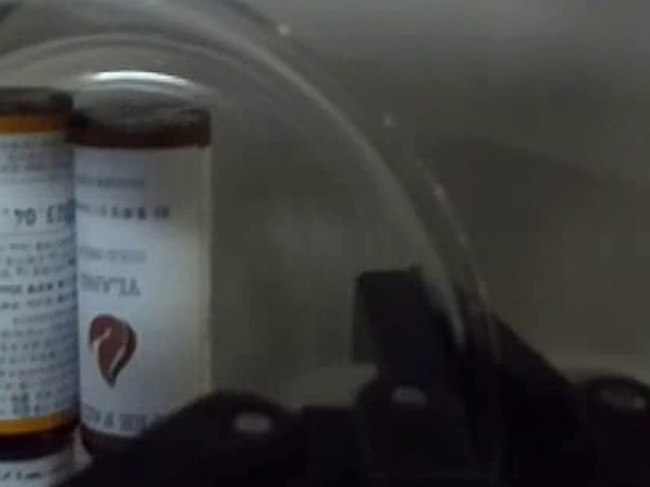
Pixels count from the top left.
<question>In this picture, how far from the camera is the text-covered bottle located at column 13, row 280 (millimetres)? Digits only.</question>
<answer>153</answer>
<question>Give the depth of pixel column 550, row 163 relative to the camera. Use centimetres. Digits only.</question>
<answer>31.0</answer>
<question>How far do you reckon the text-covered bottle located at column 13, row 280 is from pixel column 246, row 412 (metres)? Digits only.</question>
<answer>0.048</answer>
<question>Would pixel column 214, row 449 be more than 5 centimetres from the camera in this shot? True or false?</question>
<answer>True.</answer>
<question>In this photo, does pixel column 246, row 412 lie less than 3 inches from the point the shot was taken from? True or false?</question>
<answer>False.</answer>
